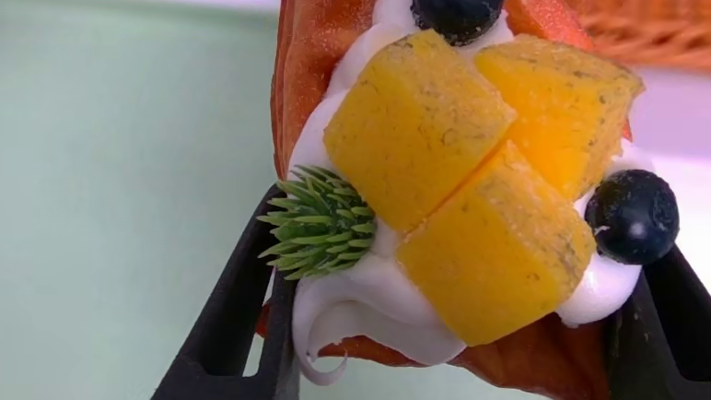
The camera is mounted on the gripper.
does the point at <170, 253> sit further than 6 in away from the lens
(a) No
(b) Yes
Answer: b
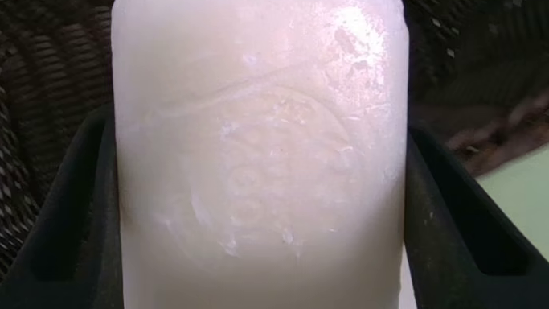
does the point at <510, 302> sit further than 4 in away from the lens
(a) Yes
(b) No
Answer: b
